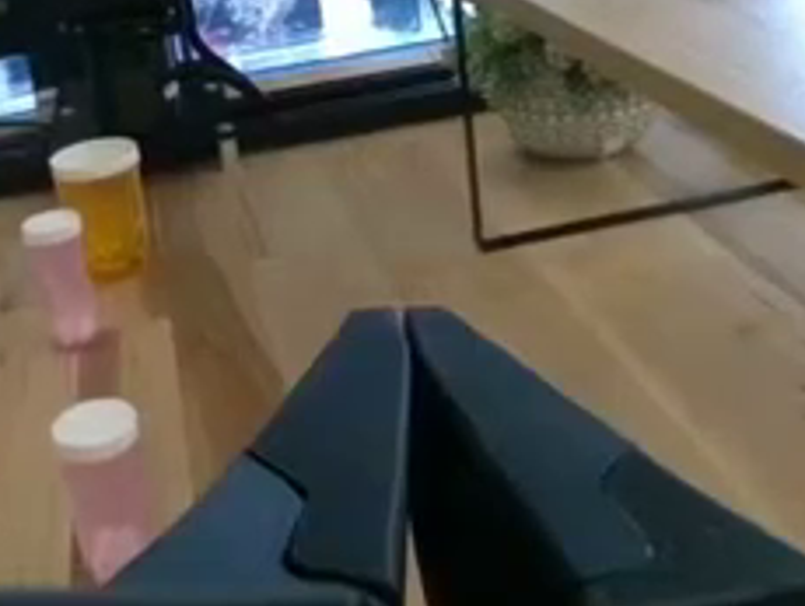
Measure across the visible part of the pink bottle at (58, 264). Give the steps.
Real span ≈ 6.7 cm
Opposite edges: (47, 211), (76, 345)
Span in pixels = √((76 − 47)² + (345 − 211)²) = 137 px
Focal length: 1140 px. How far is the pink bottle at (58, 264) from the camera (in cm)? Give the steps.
Distance = focal length × real span / span in pixels = 1140 × 6.7 / 137 = 55.8 cm
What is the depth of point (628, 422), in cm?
42.3
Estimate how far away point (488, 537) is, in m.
0.073
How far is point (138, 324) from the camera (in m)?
0.550
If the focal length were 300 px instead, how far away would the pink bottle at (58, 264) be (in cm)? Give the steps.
Distance = focal length × real span / span in pixels = 300 × 6.7 / 137 = 14.7 cm
